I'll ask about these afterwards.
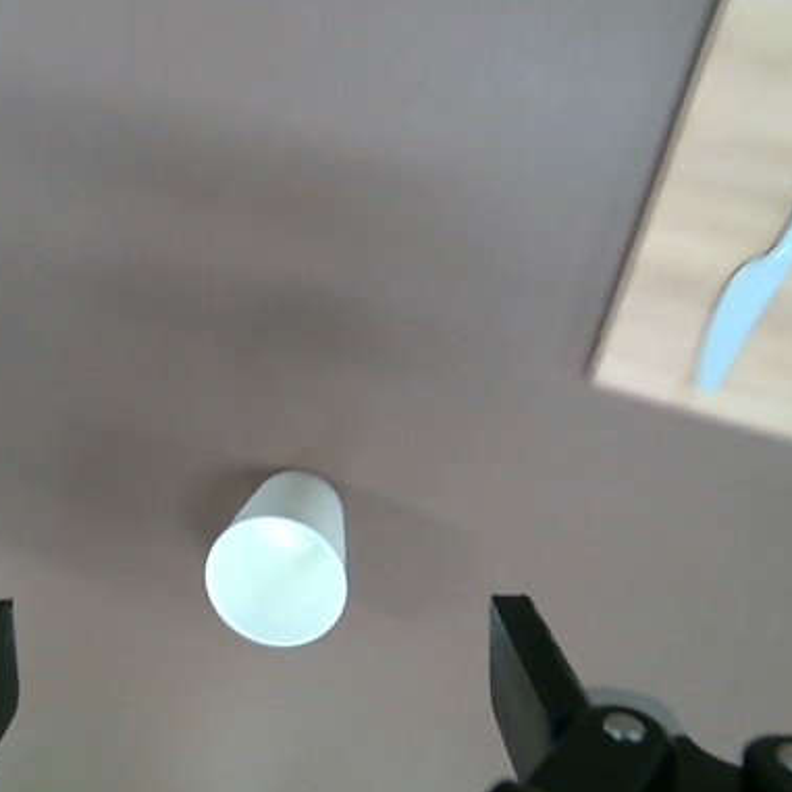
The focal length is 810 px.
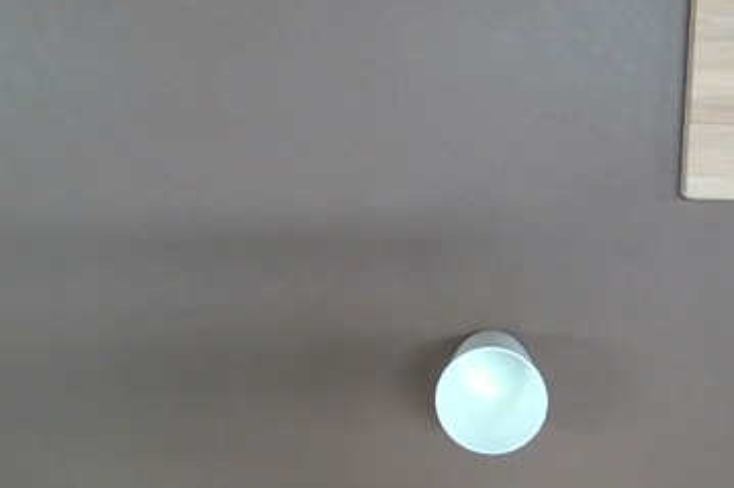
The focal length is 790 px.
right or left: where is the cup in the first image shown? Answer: left
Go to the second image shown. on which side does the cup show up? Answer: right
